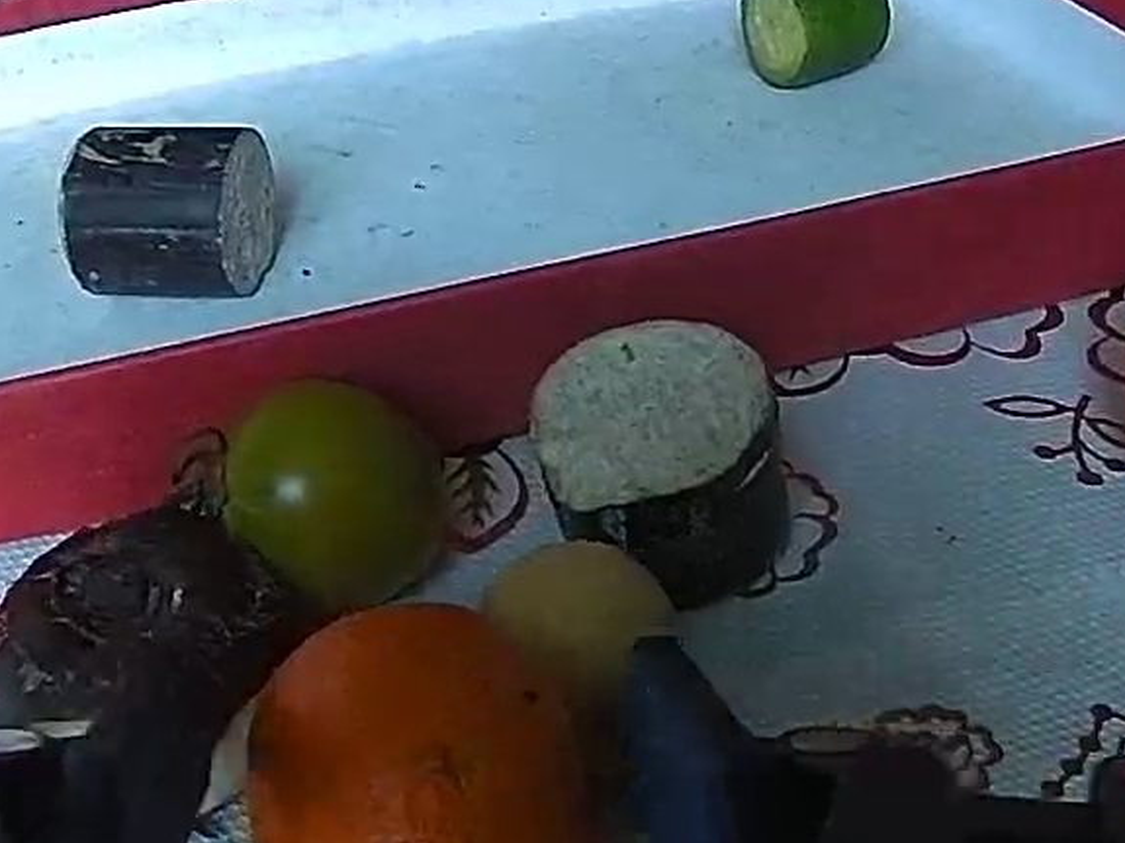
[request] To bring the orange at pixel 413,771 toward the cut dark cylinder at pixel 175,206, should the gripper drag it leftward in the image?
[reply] Yes
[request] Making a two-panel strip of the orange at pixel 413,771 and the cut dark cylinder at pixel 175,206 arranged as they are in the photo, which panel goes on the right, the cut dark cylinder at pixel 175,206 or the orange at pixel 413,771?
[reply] The orange
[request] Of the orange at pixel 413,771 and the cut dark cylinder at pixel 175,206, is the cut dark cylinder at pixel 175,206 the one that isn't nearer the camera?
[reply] Yes
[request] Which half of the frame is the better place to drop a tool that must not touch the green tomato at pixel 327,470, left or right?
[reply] Right
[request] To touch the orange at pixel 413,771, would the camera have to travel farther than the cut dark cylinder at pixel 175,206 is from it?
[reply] No
